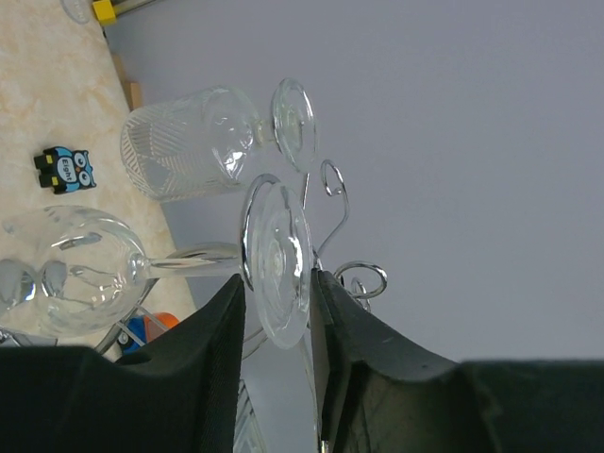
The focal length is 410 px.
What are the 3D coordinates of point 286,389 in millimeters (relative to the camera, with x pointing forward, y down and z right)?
(834, 334, -33)

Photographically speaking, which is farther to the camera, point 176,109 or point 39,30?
point 39,30

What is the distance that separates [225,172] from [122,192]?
1.321 feet

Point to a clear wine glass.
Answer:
(45, 274)

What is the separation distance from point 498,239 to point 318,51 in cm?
40.0

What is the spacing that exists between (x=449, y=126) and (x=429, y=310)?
0.306 metres

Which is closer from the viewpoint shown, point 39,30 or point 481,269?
point 39,30

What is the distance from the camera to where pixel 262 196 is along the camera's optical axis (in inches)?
6.32

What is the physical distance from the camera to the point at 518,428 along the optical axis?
0.031 m

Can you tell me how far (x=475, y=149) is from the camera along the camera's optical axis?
2.014ft

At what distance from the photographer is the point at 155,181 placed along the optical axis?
0.249 metres

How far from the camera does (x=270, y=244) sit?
0.155 metres

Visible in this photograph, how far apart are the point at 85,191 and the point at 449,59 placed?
53.2 cm

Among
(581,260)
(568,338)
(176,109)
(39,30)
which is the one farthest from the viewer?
(568,338)

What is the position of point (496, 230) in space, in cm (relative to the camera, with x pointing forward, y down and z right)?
(64.2, 0.7, 29.9)

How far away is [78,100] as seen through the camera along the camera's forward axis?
528 mm

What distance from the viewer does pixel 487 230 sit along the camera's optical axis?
645 millimetres

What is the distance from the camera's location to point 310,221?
27.76 inches
